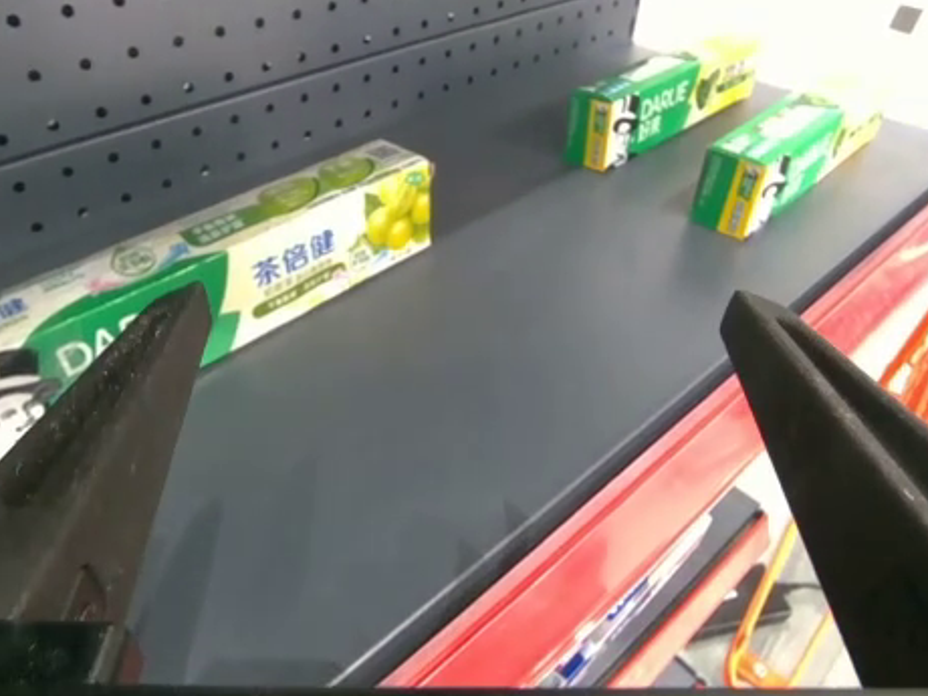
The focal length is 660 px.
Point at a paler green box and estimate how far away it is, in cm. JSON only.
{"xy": [630, 109], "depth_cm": 41.4}
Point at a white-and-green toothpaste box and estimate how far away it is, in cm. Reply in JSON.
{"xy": [281, 247], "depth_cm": 28.9}
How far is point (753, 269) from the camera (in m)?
0.347
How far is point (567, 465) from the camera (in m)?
0.253
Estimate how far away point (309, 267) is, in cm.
30.6
